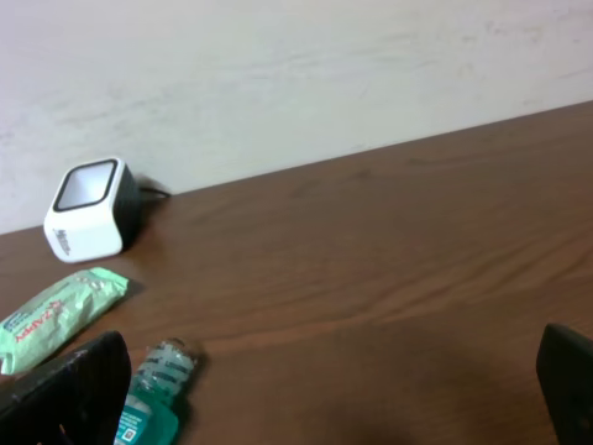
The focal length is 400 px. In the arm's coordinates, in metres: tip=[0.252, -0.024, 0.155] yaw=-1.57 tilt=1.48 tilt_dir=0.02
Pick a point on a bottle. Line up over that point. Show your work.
Bottle: at (146, 396)
Going straight down, the gripper lands: below the picture
Gap right in the picture ≈ -0.151 m
Gap up in the picture ≈ 0.105 m
Picture right, in the arm's axes = (cos(yaw), sin(yaw)) = (cos(-1.57), sin(-1.57)) = (0.001, -1.000)
Picture up, in the arm's axes = (-sin(yaw), cos(yaw)) = (1.000, 0.001)
Move = gap right × picture right + gap up × picture up = -0.151 × (0.001, -1.000) + 0.105 × (1.000, 0.001) = (0.105, 0.151) m
Goal = tip + move = (0.252, -0.024) + (0.105, 0.151) = (0.357, 0.127) m
Length of the move = √(0.105² + 0.151²) = 0.184 m
Lined up before the move (within 0.02 m)? 0.184 ≥ 0.02, so no
